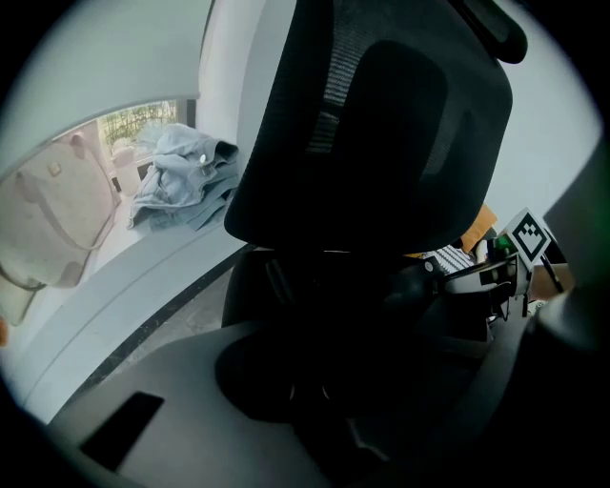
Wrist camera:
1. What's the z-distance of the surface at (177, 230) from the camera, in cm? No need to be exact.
Roughly 33 cm from the viewpoint.
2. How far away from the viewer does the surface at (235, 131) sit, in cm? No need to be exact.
That's 28 cm.
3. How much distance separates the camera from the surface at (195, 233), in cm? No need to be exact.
Approximately 39 cm.
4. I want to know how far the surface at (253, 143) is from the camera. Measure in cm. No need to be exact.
I'd say 32 cm.
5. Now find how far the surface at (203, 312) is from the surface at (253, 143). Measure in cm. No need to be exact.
The distance is about 66 cm.
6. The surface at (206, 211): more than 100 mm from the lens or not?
yes
